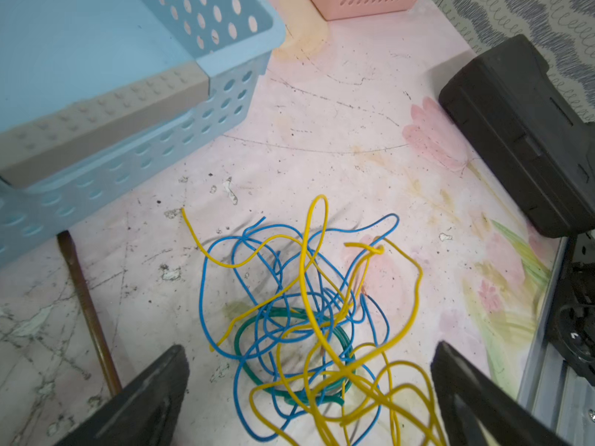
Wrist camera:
<question>How far left or right, up or down, and forward or back must the fingertips move to reach the blue basket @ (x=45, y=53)? I need it in cm. A rough figure will do. Tell me briefly.</question>
<answer>18cm left, 10cm up and 14cm forward to reach the blue basket.</answer>
<question>How far left or right, up or down, and forward or back must the fingertips move to reach the black case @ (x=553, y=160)? I need it in cm. A rough figure will do. Tell me briefly.</question>
<answer>27cm right, 1cm up and 21cm forward to reach the black case.</answer>
